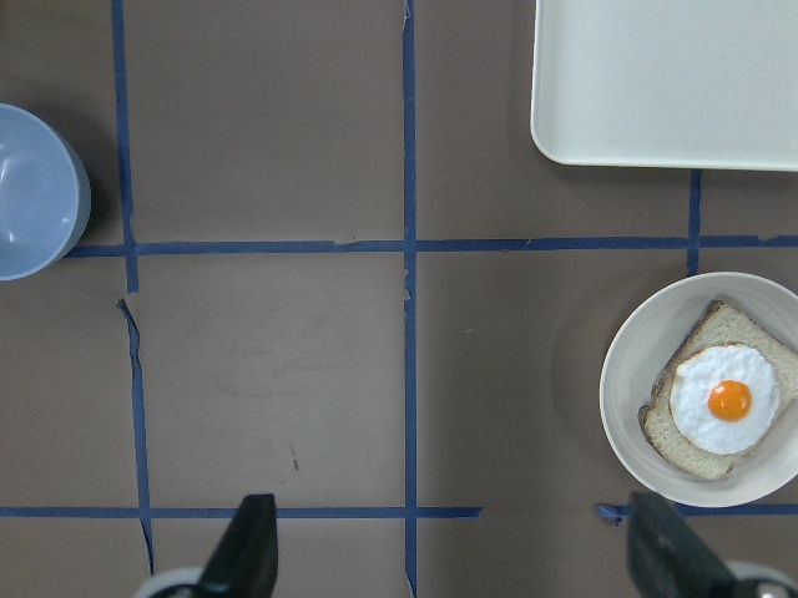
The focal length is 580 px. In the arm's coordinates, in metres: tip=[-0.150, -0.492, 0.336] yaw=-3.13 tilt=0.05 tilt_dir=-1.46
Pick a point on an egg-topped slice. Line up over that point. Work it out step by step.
Egg-topped slice: pixel (725, 393)
Spot straight below the gripper: (422, 344)
Offset right in the picture ≈ 0.245 m
Offset up in the picture ≈ -0.040 m
Picture right, in the arm's axes = (cos(yaw), sin(yaw)) = (cos(-3.13), sin(-3.13)) = (-1.000, -0.012)
Picture up, in the arm's axes = (-sin(yaw), cos(yaw)) = (0.012, -1.000)
Move = offset right · picture right + offset up · picture up = 0.245 · (-1.000, -0.012) + (-0.040) · (0.012, -1.000) = (-0.245, 0.037) m
New position = tip + move = (-0.150, -0.492) + (-0.245, 0.037) = (-0.395, -0.455) m
Distance to move = √((-0.245)² + 0.037²) = 0.248 m
Lined up to begin with (within 0.02 m)? 0.248 ≥ 0.02, so no
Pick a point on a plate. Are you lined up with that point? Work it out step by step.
Plate: pixel (657, 327)
Spot straight below the gripper: (422, 344)
Offset right in the picture ≈ 0.199 m
Offset up in the picture ≈ 0.012 m
Picture right, in the arm's axes = (cos(yaw), sin(yaw)) = (cos(-3.13), sin(-3.13)) = (-1.000, -0.012)
Picture up, in the arm's axes = (-sin(yaw), cos(yaw)) = (0.012, -1.000)
Move = offset right · picture right + offset up · picture up = 0.199 · (-1.000, -0.012) + 0.012 · (0.012, -1.000) = (-0.199, -0.014) m
New position = tip + move = (-0.150, -0.492) + (-0.199, -0.014) = (-0.349, -0.506) m
Distance to move = √((-0.199)² + (-0.014)²) = 0.199 m
Lined up (within 0.02 m)? 0.199 ≥ 0.02, so no
